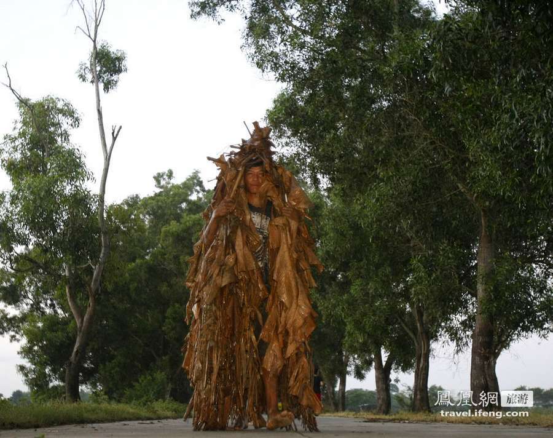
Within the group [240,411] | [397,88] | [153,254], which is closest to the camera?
[240,411]

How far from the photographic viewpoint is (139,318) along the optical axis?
36812mm

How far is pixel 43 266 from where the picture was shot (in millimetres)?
24156

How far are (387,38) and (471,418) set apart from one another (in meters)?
10.1

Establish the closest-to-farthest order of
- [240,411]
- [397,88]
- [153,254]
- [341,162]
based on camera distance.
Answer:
1. [240,411]
2. [397,88]
3. [341,162]
4. [153,254]

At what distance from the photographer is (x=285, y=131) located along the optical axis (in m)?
22.5

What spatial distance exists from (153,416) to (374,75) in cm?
999

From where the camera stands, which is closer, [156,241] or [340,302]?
[340,302]

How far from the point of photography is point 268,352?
793cm

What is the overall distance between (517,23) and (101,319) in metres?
28.1

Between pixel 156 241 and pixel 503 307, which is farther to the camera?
pixel 156 241

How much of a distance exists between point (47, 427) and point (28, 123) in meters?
18.5

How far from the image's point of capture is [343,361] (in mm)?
36219

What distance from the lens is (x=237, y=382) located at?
7.90 m

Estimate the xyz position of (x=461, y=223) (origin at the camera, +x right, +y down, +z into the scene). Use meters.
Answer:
(4.92, 0.12, 19.83)

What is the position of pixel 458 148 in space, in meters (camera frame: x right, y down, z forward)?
(4.25, -1.65, 17.41)

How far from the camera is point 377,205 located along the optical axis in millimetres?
18625

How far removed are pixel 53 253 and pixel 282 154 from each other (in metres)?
7.72

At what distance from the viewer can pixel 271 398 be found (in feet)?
25.7

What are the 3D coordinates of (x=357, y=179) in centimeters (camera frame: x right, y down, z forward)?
(228, -111, 2083)

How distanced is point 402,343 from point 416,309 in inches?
172

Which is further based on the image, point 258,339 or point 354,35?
point 354,35

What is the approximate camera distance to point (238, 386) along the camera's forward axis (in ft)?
25.9
